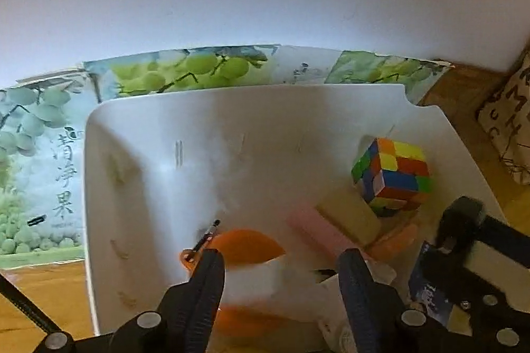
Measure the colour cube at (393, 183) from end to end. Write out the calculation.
True span ≈ 7.1 cm
Edges: (379, 137), (402, 210)
Span in the image = sqrt((402 - 379)^2 + (210 - 137)^2) = 77 px
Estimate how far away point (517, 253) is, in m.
0.16
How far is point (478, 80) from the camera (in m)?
0.39
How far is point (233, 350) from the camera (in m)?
0.20
